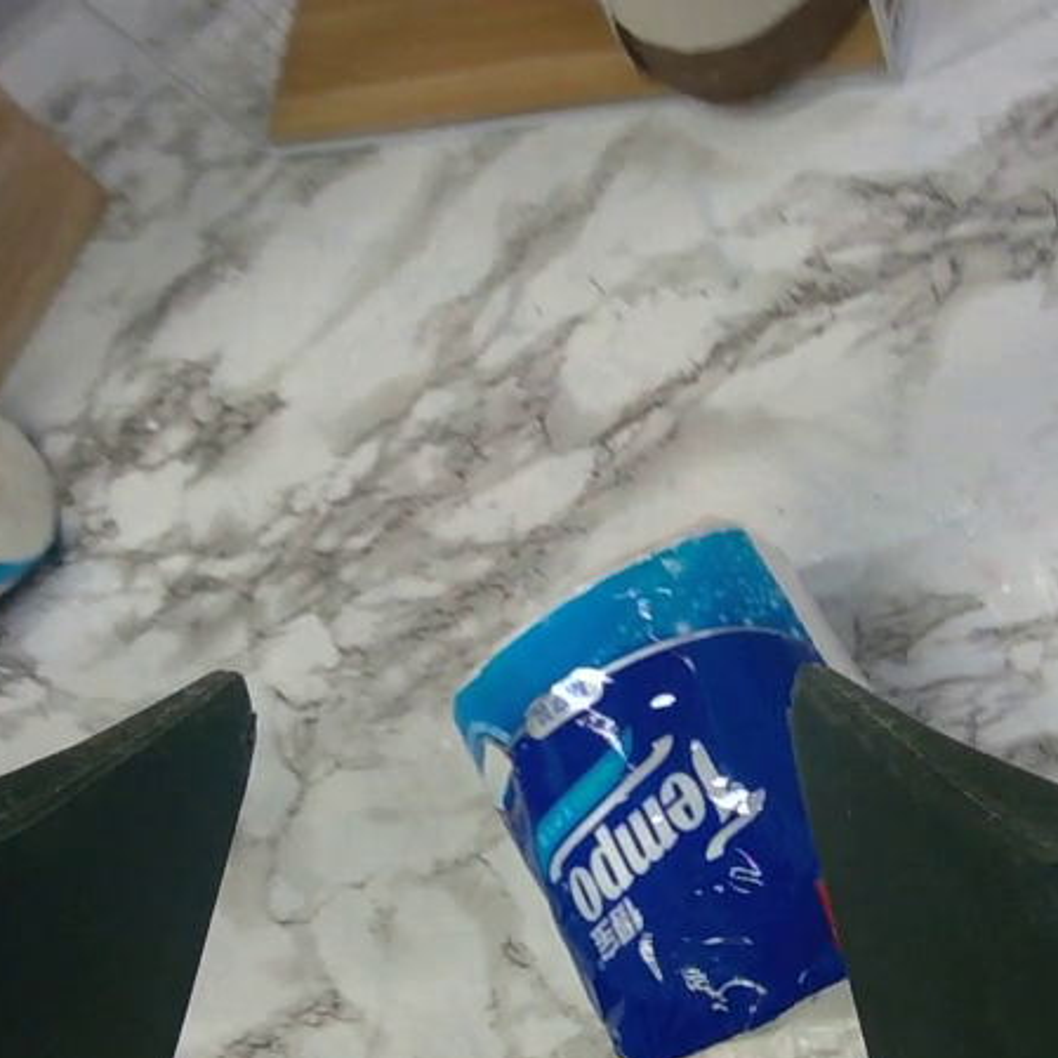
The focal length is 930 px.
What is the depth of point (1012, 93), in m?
0.303
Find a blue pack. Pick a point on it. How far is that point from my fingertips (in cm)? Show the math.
Where the fingertips would meet: pixel (517, 692), depth ≈ 14.9 cm
Blue pack: pixel (625, 729), depth ≈ 22.2 cm
Forward = object depth - fingertip depth = 22.2 - 14.9 = 7.3 cm
Right of the fingertips ≈ 2.3 cm
Down from the fingertips ≈ 1.8 cm
Straight-line distance = √(forward² + right² + down²) = √(7.3² + 2.3² + 1.8²) = 7.9 cm
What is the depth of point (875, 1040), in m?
0.111
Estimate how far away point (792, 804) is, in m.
0.207
